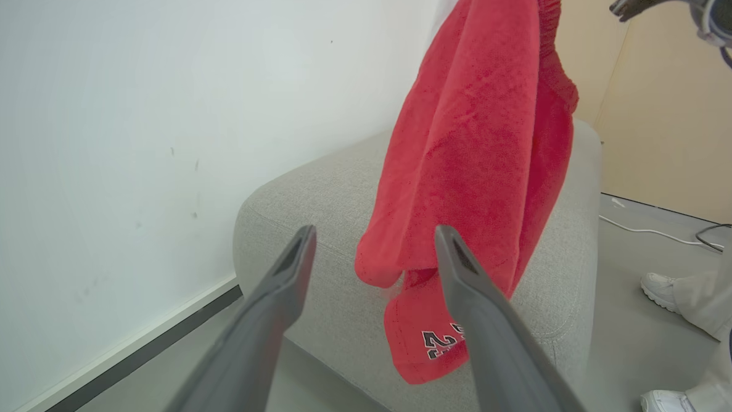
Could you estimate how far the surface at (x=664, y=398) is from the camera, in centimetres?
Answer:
47.2
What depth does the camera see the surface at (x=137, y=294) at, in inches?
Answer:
20.8
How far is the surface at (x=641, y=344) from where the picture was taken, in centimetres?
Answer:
63.9
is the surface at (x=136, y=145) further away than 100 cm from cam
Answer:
No.
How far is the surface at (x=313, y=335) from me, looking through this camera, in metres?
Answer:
0.450
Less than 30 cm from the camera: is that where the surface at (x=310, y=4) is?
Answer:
No.
